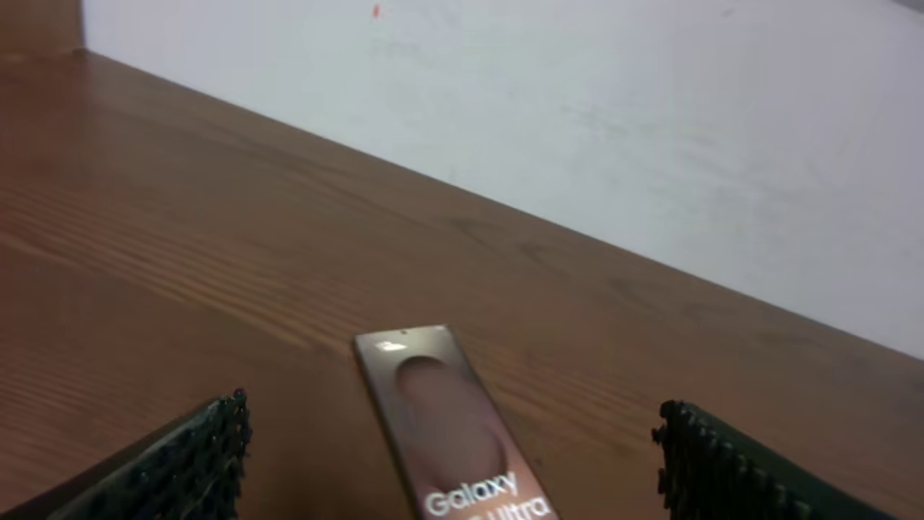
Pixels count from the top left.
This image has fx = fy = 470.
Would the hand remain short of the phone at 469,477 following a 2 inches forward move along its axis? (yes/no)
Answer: Yes.
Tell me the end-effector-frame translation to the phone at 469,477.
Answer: 0.1 inches right; 6.1 inches down; 4.5 inches forward.
